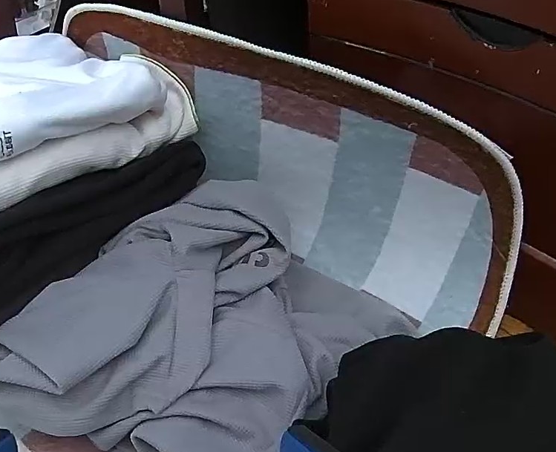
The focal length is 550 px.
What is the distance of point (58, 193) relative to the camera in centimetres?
37.5

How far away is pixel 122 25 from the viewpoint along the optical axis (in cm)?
41.3

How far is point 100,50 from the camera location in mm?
451

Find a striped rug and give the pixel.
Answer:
[370, 185]

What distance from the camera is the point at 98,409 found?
1.193 ft

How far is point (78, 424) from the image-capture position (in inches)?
14.34

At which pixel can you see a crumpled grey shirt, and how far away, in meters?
(177, 347), 0.380 meters

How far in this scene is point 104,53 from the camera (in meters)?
0.450

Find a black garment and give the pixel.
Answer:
(474,400)
